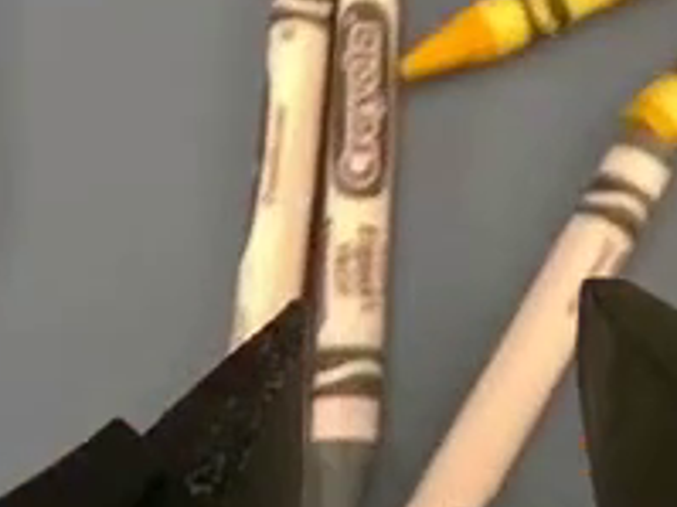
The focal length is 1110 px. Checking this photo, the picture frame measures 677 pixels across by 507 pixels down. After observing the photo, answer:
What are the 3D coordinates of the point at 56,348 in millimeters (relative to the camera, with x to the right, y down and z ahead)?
(-38, 13, 150)

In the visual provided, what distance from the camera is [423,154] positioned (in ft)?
0.501

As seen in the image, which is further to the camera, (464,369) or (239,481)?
(464,369)

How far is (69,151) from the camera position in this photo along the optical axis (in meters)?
0.157

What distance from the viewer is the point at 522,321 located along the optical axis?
142 millimetres

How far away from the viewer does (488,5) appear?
15.1cm

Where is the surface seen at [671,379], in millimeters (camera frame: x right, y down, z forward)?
(24, 9, 83)

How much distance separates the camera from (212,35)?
160mm

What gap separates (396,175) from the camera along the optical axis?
0.152 metres

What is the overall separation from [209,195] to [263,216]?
0.012 metres

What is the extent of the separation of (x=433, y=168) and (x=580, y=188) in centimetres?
2.0

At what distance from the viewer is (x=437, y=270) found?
5.85 inches

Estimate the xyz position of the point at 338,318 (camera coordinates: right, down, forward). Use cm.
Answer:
(0.0, 0.8, 14.1)

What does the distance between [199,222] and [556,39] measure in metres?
0.057

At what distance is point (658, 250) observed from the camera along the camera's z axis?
0.482ft

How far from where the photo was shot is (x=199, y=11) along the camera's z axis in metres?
0.161

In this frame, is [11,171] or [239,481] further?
[11,171]

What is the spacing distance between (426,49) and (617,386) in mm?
72
